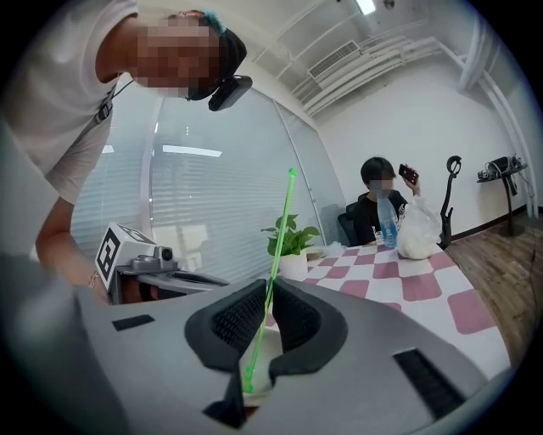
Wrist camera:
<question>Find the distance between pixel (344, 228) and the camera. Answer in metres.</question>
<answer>1.306 m</answer>
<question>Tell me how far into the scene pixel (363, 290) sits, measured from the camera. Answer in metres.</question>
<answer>0.211 m</answer>
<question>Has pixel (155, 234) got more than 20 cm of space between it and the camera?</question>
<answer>yes</answer>
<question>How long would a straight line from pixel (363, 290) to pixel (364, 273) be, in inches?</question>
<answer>3.1 in</answer>
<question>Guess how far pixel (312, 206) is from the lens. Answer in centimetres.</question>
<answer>105.7 cm</answer>
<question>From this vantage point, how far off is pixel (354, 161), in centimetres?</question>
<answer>188.6 cm</answer>
